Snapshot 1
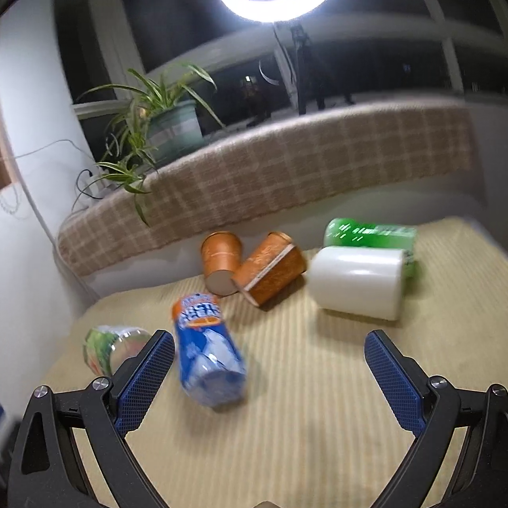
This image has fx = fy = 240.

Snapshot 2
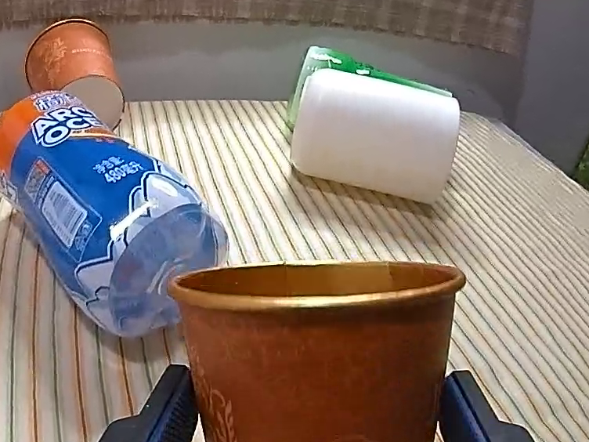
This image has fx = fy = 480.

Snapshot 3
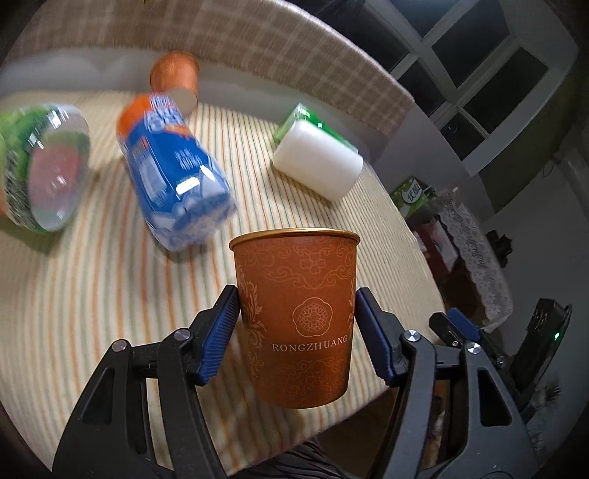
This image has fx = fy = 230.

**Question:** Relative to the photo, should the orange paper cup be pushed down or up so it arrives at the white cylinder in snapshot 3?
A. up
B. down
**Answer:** A

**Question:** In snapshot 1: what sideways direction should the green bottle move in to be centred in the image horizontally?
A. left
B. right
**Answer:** A

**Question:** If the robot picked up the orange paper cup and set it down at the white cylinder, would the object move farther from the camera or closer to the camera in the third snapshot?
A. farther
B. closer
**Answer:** A

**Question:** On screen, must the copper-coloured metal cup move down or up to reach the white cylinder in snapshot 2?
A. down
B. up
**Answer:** B

